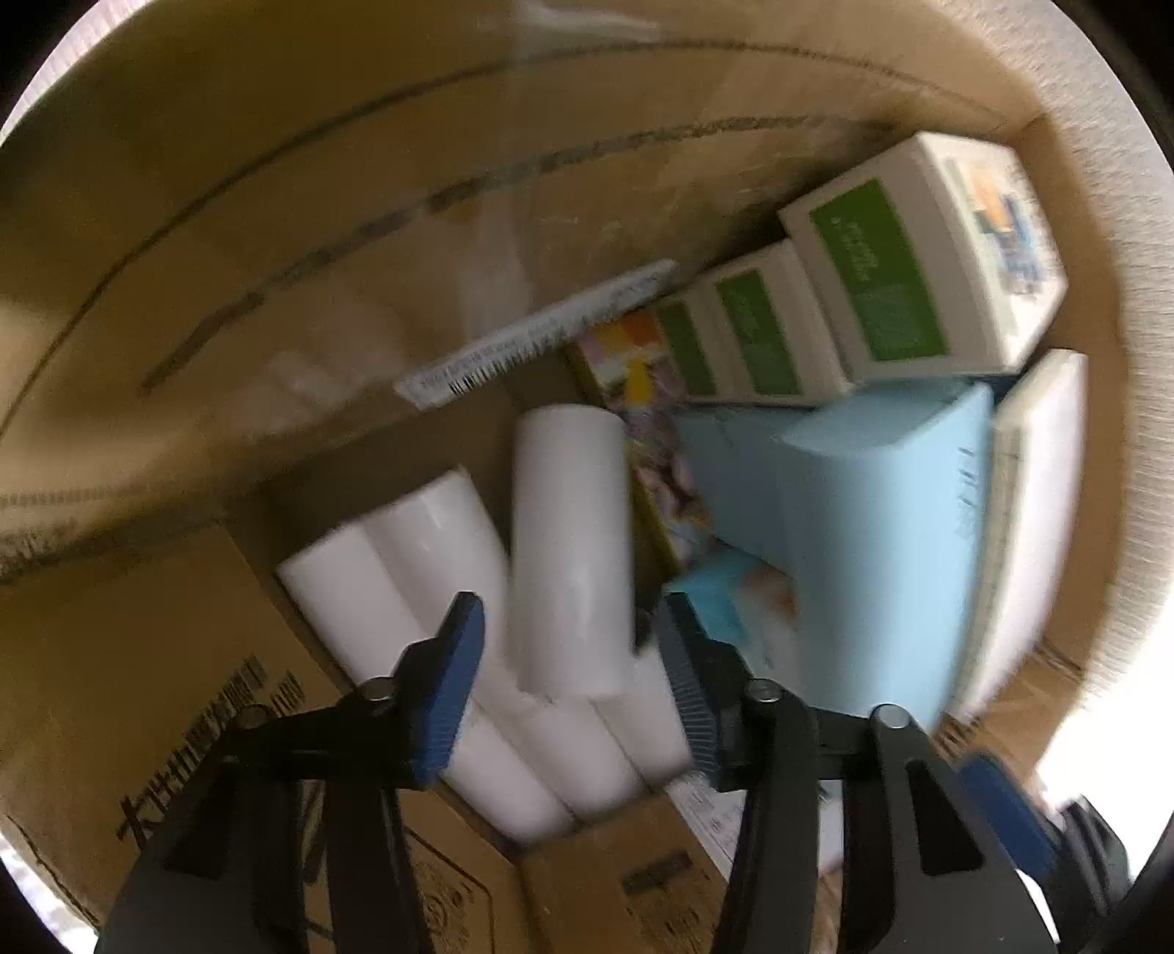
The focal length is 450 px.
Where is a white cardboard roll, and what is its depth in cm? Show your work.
Location: (572, 521)
Edges: (569, 405), (572, 697)
Apparent size = sqrt((572 - 569)^2 + (697 - 405)^2) = 292 px
Physical size: about 12.3 cm
Depth = focal length * physical size / apparent size = 450 * 12.3 / 292 = 19.0 cm
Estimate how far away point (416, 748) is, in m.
0.061
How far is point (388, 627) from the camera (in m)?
0.178
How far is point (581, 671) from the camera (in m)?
0.177
